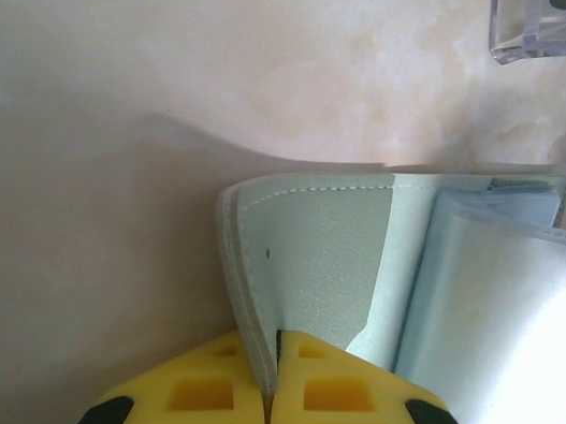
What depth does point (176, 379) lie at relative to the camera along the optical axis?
2.74 inches

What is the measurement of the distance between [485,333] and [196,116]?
0.086m

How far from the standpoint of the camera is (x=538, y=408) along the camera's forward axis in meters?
0.103

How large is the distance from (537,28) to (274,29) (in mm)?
82

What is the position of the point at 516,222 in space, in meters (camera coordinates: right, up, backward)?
(0.055, -0.002, -0.101)

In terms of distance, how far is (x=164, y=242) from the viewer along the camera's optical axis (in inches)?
2.94

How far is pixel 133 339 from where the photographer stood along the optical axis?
0.252 ft

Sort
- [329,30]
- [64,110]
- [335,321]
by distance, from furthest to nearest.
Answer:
[335,321]
[329,30]
[64,110]

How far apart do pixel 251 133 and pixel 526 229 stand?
2.64 inches

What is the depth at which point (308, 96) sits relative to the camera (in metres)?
0.083

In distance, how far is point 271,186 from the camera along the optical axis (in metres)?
0.080

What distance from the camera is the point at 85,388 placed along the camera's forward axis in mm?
74

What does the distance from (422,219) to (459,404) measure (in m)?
0.049

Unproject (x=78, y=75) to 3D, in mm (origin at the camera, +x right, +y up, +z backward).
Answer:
(-29, 19, -58)

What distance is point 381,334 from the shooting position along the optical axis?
0.121m

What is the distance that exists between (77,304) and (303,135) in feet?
0.170

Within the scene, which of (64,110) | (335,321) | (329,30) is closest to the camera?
(64,110)

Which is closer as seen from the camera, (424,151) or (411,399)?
(411,399)

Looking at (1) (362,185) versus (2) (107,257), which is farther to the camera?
(1) (362,185)

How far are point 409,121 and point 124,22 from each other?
0.070 m

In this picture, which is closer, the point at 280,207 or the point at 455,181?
the point at 280,207

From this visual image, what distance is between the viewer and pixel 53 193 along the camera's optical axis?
0.200 feet

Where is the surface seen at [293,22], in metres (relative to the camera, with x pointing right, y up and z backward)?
(0.002, 0.035, -0.076)
